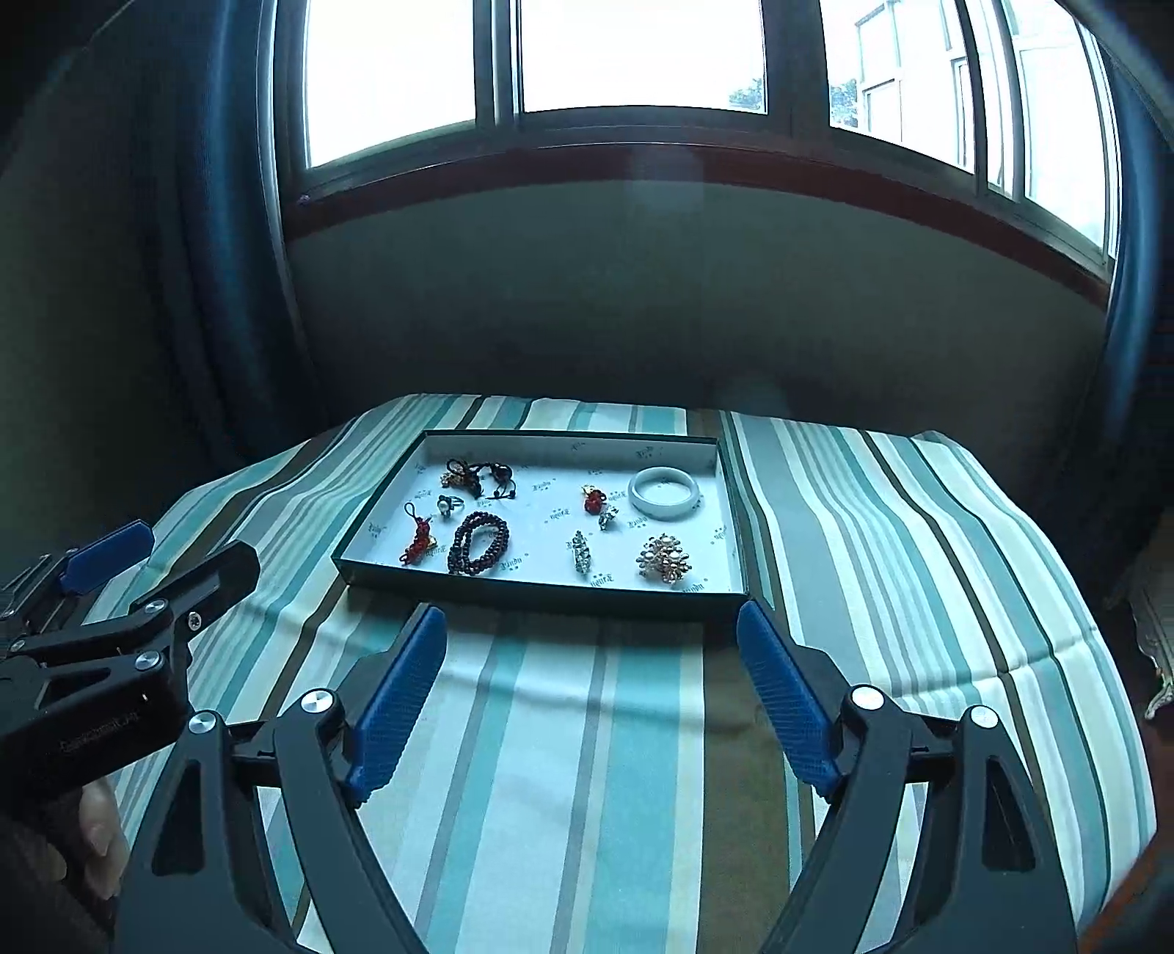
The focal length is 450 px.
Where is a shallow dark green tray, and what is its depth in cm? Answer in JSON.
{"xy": [543, 591], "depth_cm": 30.8}
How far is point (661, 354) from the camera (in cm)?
80.3
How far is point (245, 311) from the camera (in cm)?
63.2
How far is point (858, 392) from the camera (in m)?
0.769
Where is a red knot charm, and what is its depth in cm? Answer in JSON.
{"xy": [417, 543], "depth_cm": 37.3}
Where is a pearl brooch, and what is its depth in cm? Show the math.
Location: (662, 557)
Edges: (640, 551), (690, 566)
Apparent size = √((690 − 640)² + (566 − 551)²) = 52 px
Real size ≈ 4.2 cm
Depth = focal length × real size ÷ apparent size = 450 × 4.2 ÷ 52 = 36.3 cm
